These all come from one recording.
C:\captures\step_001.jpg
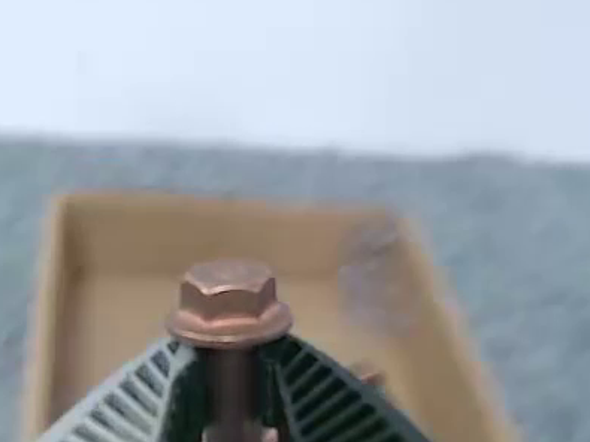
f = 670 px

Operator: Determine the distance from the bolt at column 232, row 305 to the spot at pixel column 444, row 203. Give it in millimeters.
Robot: 300
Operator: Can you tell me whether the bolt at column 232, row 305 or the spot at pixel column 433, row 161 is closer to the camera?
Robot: bolt at column 232, row 305
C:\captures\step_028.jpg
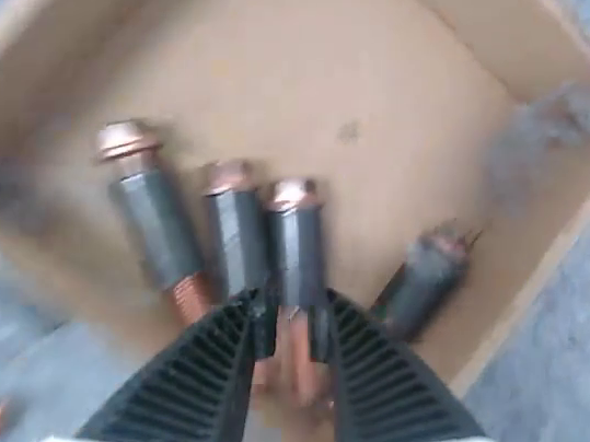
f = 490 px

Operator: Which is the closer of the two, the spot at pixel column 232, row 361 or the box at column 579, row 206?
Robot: spot at pixel column 232, row 361
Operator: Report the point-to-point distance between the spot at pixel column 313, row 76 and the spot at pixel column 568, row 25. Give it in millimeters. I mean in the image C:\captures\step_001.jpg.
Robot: 150
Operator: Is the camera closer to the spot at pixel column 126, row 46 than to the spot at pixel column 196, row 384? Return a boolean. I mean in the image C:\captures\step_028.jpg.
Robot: false
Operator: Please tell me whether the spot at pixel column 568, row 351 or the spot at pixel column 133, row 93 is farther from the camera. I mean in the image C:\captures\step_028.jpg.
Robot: spot at pixel column 568, row 351
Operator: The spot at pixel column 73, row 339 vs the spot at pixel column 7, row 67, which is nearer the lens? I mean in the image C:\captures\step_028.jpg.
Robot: spot at pixel column 7, row 67
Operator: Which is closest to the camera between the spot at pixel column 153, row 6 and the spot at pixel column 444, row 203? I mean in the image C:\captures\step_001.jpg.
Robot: spot at pixel column 153, row 6
